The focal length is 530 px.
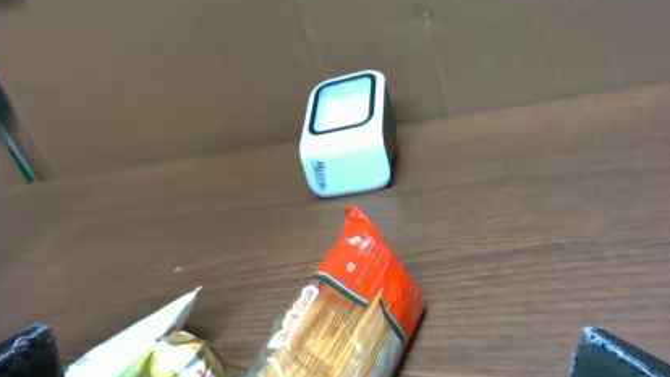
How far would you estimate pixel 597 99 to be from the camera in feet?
1.812

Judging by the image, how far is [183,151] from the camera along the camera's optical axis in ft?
2.756

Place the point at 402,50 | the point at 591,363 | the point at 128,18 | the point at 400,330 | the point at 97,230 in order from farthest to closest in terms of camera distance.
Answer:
the point at 128,18 > the point at 97,230 > the point at 402,50 > the point at 400,330 > the point at 591,363

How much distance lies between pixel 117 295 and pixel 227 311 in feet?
0.501

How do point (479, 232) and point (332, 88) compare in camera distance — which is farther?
point (332, 88)

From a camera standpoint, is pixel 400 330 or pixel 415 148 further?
pixel 415 148

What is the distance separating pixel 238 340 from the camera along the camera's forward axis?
40.3cm

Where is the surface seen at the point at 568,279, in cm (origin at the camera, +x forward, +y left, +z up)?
(35.2, -15.3, -5.9)

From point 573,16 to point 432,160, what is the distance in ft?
0.671

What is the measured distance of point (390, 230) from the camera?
0.466 m

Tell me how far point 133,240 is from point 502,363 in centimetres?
45.9

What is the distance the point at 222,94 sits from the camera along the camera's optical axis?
0.748 metres

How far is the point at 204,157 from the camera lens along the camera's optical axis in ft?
2.613

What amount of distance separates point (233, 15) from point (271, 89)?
0.359 ft

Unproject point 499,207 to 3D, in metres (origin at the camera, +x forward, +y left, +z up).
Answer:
(0.444, -0.137, -0.016)

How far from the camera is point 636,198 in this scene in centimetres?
39.9

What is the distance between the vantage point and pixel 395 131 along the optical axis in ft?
1.977

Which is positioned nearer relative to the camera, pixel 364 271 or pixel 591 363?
pixel 591 363

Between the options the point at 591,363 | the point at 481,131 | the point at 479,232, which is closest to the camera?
the point at 591,363

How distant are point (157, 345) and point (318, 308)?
4.25 inches

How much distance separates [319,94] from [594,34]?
0.292m

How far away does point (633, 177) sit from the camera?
423 millimetres

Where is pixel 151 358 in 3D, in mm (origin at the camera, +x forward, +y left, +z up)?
(329, 115, -106)
